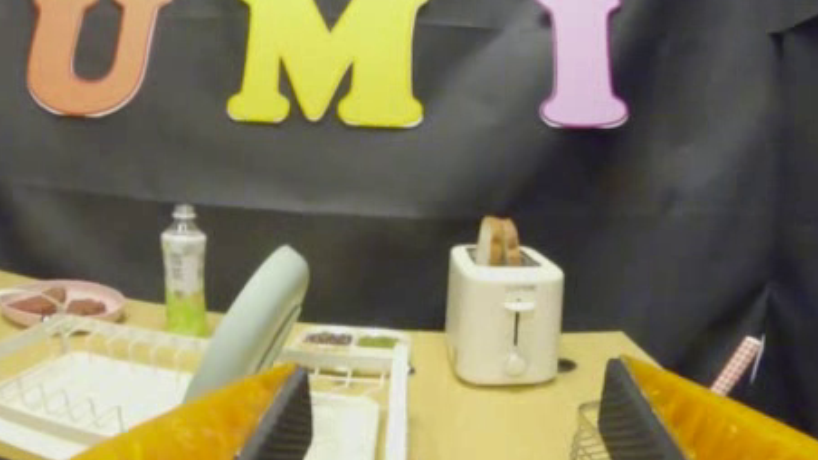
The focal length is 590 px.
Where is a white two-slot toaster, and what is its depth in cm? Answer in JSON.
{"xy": [504, 312], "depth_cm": 64.8}
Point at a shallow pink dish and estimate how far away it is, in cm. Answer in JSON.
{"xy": [62, 303], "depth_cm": 70.2}
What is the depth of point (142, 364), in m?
0.559
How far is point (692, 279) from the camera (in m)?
1.015
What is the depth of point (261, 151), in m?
0.958
